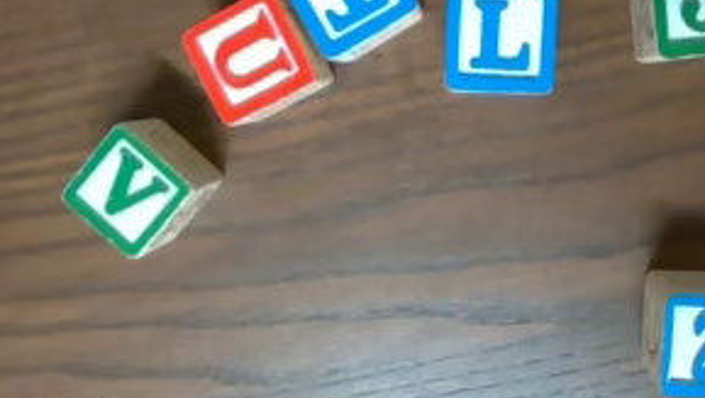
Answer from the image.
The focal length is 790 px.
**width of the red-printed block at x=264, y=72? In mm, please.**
approximately 33 mm

